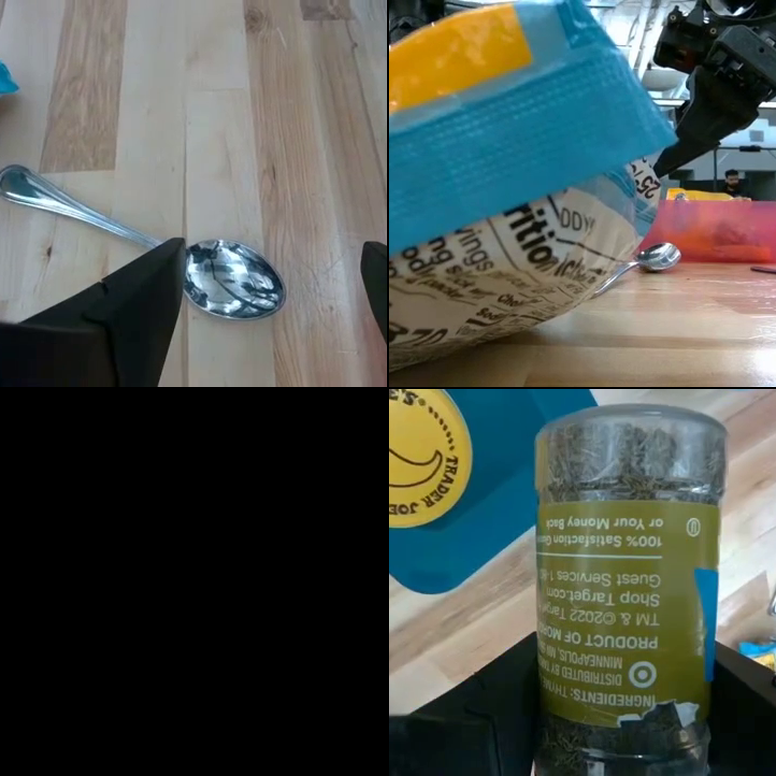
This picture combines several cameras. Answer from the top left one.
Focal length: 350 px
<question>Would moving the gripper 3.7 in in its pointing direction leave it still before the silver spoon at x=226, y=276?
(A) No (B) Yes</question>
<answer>A</answer>
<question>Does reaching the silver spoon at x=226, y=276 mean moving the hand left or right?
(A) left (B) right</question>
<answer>A</answer>
